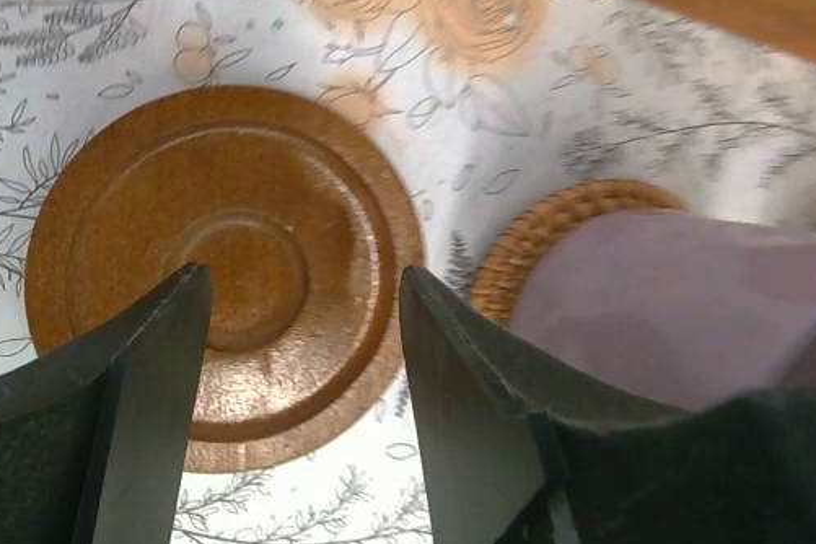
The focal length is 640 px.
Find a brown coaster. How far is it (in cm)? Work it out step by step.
Pixel: (254, 184)
Opposite edges: (83, 149), (384, 388)
Size in pixels = √((384 - 83)² + (388 - 149)²) = 384 px
True size ≈ 10.8 cm
Distance = focal length · true size / size in pixels = 640 · 10.8 / 384 = 18.0 cm
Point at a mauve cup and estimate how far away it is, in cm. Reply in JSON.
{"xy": [689, 311], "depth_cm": 13.2}
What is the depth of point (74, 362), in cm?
8.8
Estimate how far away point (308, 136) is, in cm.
17.4
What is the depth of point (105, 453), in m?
0.078
